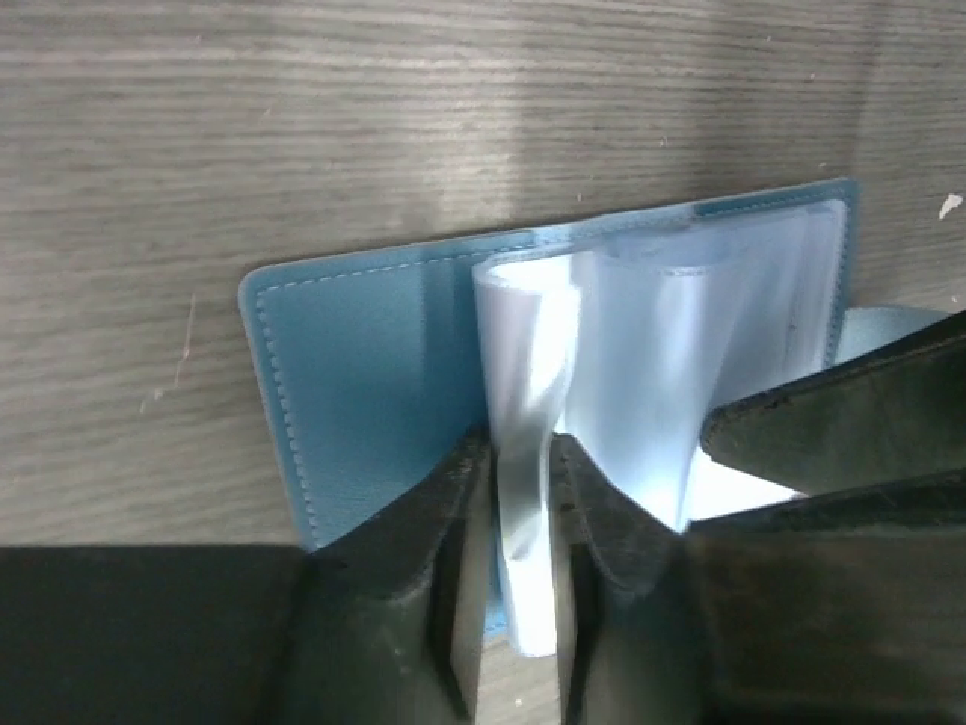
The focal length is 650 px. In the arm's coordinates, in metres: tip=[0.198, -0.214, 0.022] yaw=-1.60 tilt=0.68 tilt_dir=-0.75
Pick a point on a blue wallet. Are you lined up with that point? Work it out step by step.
Blue wallet: at (361, 325)
Going straight down, the gripper lands at: (516, 445)
Gap right in the picture: about -0.031 m
Gap up in the picture: about 0.031 m
Picture right, in the arm's axes = (cos(yaw), sin(yaw)) = (cos(-1.60), sin(-1.60)) = (-0.029, -1.000)
Picture up, in the arm's axes = (-sin(yaw), cos(yaw)) = (1.000, -0.029)
Move = gap right * picture right + gap up * picture up = -0.031 * (-0.029, -1.000) + 0.031 * (1.000, -0.029) = (0.032, 0.030) m
Target = tip + move = (0.198, -0.214) + (0.032, 0.030) = (0.230, -0.184) m
Distance to move = sqrt(0.032^2 + 0.030^2) = 0.044 m
Lined up (within 0.02 m)? 0.044 >= 0.02, so no
